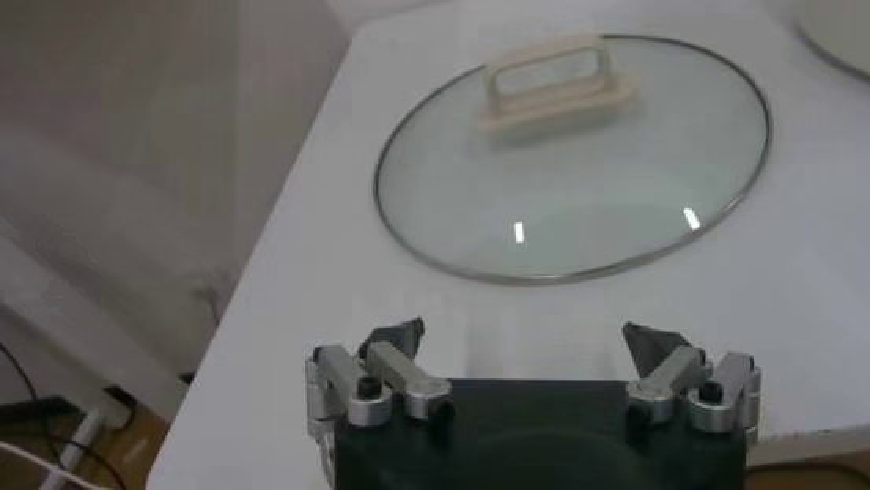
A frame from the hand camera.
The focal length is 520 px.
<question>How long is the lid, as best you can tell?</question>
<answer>273 mm</answer>
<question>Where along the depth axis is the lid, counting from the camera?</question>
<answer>350 mm</answer>
